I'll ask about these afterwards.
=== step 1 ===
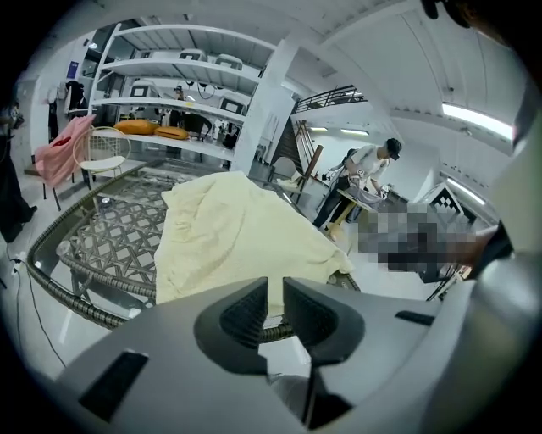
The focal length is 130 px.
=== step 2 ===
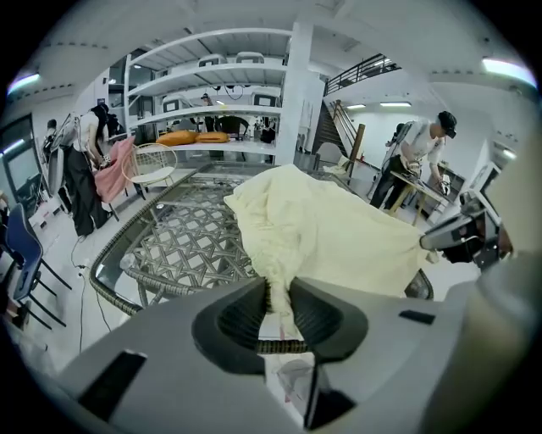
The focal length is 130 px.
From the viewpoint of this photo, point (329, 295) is 6.7 centimetres away.
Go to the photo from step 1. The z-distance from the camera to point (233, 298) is 7.1 centimetres.
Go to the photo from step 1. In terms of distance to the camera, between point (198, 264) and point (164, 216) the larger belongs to point (164, 216).
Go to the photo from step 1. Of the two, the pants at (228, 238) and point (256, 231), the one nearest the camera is the pants at (228, 238).
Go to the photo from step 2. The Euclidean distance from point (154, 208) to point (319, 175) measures 61.8 centimetres.
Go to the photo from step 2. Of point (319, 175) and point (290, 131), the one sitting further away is point (290, 131).
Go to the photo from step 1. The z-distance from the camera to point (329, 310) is 5.1 centimetres.
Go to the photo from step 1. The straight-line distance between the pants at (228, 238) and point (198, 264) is 7.4 centimetres.
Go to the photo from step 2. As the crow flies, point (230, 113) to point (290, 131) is 82.9 centimetres.
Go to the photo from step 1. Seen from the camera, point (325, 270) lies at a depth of 22.4 centimetres.
